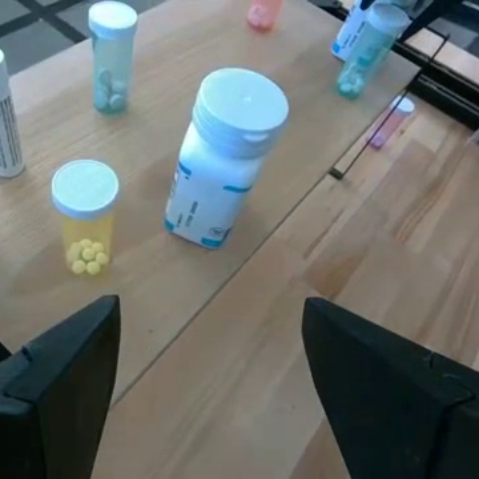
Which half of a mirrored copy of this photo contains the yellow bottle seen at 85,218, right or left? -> right
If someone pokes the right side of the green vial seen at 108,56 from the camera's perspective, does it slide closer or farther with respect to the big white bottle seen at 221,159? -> farther
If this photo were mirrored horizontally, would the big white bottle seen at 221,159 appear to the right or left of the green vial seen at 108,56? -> left
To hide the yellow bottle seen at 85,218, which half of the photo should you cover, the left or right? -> left
